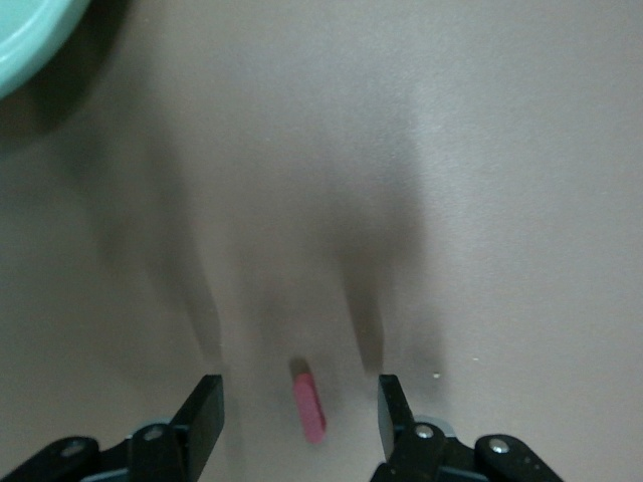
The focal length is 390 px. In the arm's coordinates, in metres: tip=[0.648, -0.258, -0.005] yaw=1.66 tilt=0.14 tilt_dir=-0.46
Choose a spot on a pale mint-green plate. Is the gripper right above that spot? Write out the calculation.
Pale mint-green plate: pixel (34, 25)
Going straight down, the gripper lands at: (300, 392)
Error right in the image ≈ -0.078 m
Error up in the image ≈ 0.139 m
Image right, in the arm's axes = (cos(yaw), sin(yaw)) = (cos(1.66), sin(1.66)) = (-0.089, 0.996)
Image up, in the arm's axes = (-sin(yaw), cos(yaw)) = (-0.996, -0.089)
Move = error right × image right + error up × image up = -0.078 × (-0.089, 0.996) + 0.139 × (-0.996, -0.089) = (-0.132, -0.090) m
Target = tip + move = (0.648, -0.258) + (-0.132, -0.090) = (0.516, -0.348) m
Length of the move = √((-0.132)² + (-0.090)²) = 0.160 m
Lined up (within 0.02 m)? 0.160 ≥ 0.02, so no
